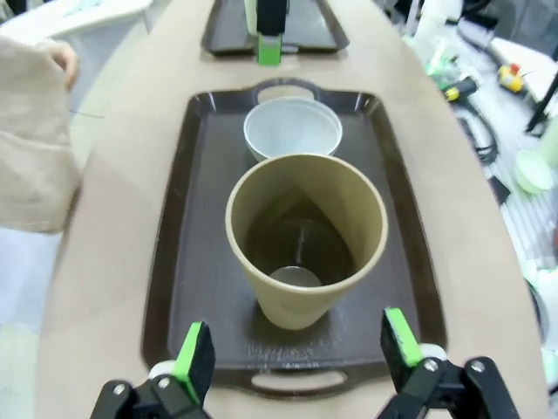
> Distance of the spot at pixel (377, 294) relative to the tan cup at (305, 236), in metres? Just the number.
0.104
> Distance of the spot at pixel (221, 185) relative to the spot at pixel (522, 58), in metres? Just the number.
1.231
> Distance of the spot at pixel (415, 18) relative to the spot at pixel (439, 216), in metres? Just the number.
2.571
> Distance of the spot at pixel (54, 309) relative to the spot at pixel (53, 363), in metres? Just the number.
0.064
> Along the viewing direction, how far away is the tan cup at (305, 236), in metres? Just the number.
0.277
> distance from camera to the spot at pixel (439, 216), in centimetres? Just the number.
36.4
